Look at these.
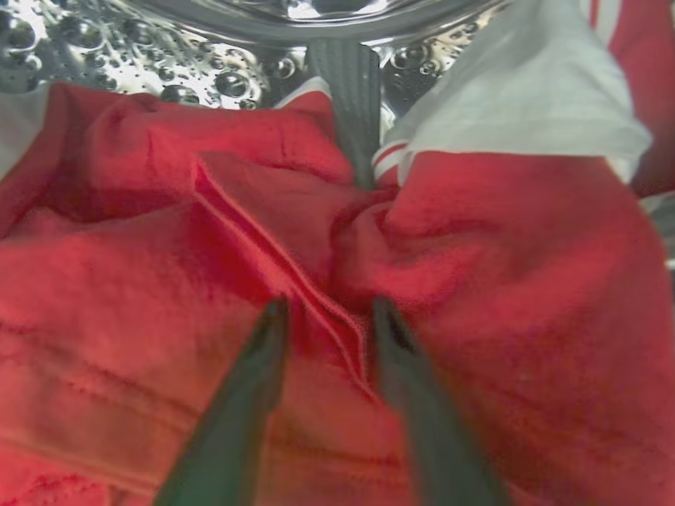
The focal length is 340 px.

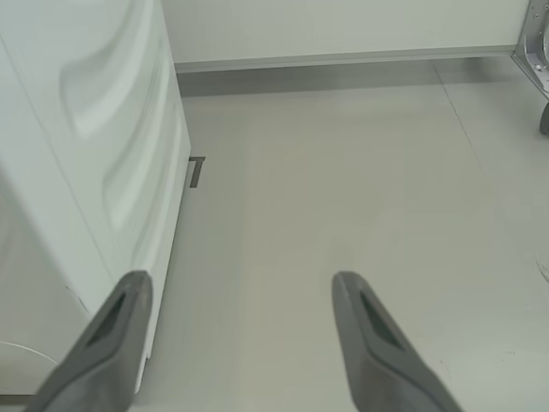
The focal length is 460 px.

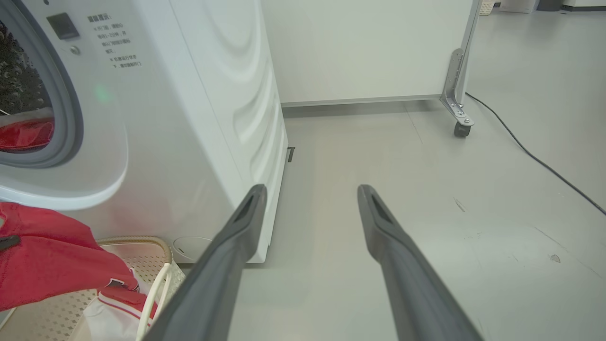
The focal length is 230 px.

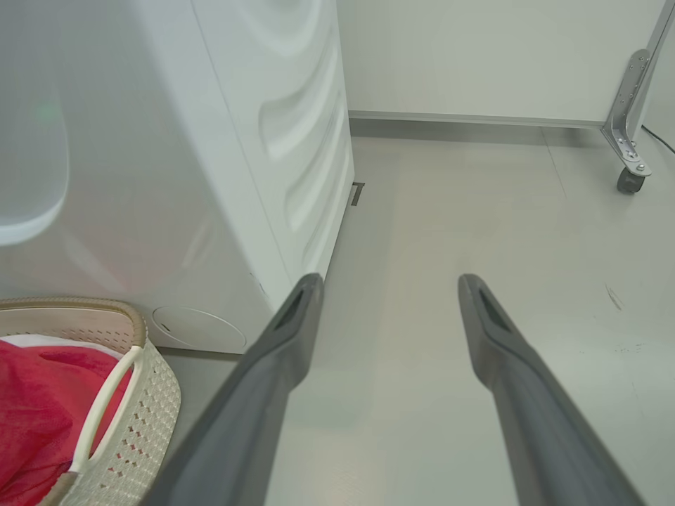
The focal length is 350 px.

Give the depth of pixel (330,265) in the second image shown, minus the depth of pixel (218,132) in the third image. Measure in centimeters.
27.3
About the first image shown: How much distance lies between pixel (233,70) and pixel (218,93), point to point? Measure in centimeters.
2.4
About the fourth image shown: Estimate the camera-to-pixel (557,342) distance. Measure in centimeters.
44.0
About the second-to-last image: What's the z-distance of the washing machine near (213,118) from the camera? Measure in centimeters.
29.8
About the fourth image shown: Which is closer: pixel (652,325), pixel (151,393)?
pixel (151,393)
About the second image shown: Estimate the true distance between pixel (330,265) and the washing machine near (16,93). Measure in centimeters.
41.2
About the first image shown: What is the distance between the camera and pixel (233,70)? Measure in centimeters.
26.2
